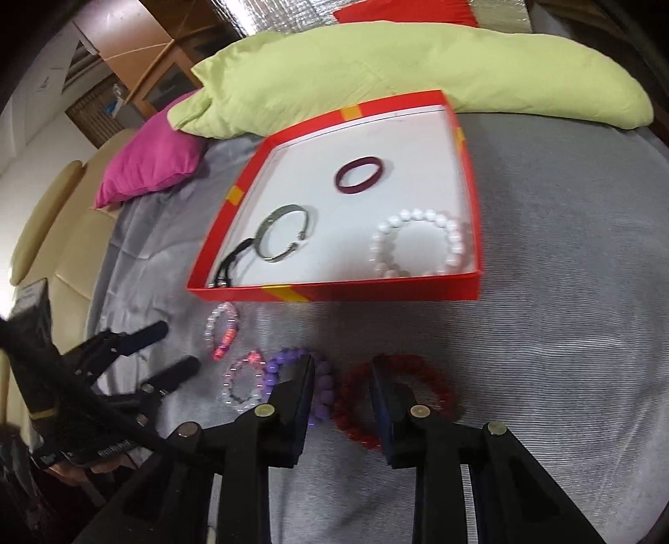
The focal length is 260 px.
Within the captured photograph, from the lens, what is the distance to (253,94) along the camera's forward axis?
295 millimetres

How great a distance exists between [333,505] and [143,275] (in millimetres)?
505

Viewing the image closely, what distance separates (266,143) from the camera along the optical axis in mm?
335

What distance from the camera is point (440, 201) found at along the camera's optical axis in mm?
178

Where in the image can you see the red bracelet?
[435,384]

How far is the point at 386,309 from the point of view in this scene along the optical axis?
0.533 feet

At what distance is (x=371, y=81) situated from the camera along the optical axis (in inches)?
9.84

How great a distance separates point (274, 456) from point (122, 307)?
546 millimetres

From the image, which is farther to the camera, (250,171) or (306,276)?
(250,171)

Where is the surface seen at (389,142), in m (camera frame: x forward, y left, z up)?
(0.241, -0.055, 0.166)

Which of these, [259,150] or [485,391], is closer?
[485,391]

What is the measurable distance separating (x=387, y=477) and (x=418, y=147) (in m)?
0.27

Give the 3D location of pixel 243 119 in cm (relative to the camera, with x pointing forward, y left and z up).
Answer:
(33.1, 15.7, 28.9)

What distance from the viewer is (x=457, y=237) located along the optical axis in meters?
0.15

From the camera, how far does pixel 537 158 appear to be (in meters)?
0.16

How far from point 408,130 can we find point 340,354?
0.819 ft

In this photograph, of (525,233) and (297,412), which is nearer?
(297,412)

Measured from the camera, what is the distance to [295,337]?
0.597 ft
